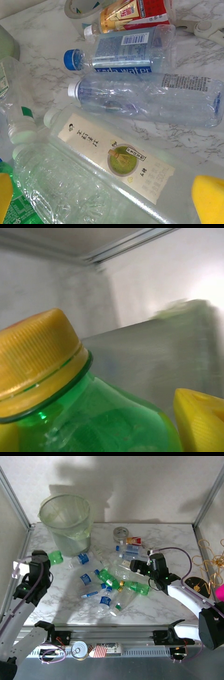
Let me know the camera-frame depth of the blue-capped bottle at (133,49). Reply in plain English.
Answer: Approximately 21.5 centimetres.
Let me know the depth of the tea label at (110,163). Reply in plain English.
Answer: Approximately 17.0 centimetres.
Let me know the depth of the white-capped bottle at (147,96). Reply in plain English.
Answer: Approximately 19.2 centimetres.
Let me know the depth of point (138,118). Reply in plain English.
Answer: Approximately 21.0 centimetres.
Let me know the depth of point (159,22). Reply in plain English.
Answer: Approximately 23.0 centimetres.
